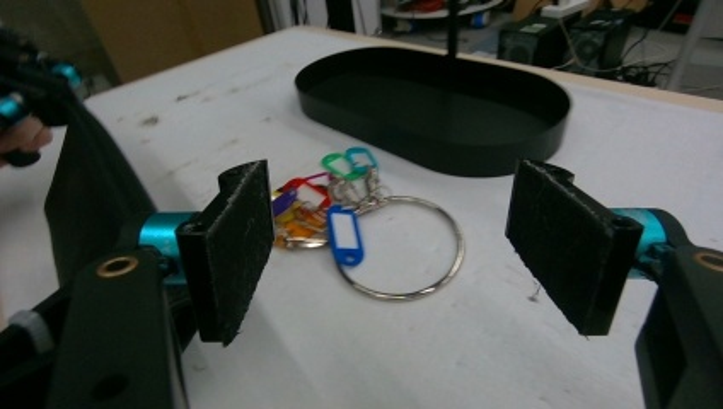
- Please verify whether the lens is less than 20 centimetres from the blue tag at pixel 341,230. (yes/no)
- No
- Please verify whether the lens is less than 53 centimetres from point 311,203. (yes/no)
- Yes
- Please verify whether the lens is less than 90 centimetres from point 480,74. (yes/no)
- Yes
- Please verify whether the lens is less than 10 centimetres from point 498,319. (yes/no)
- No
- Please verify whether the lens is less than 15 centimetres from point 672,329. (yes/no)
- Yes
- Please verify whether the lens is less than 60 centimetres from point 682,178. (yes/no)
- Yes
